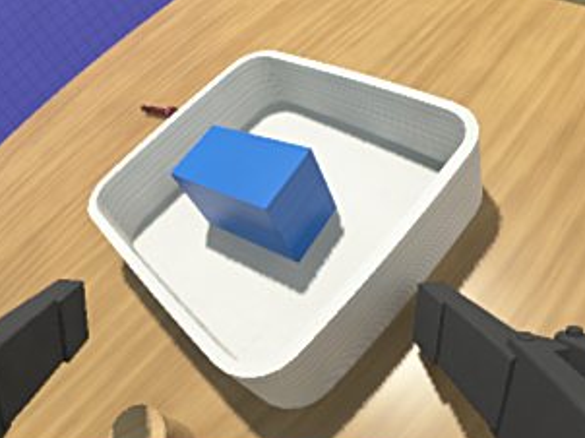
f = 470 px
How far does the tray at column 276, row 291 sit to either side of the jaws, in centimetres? 1.0 cm to the right
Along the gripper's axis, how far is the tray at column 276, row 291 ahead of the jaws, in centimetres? About 4.1 cm
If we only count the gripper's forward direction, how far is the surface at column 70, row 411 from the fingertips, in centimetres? About 3.7 cm
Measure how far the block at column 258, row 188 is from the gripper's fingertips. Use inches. About 2.0 in
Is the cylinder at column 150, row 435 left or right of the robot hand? Left
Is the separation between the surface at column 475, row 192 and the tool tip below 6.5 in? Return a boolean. True
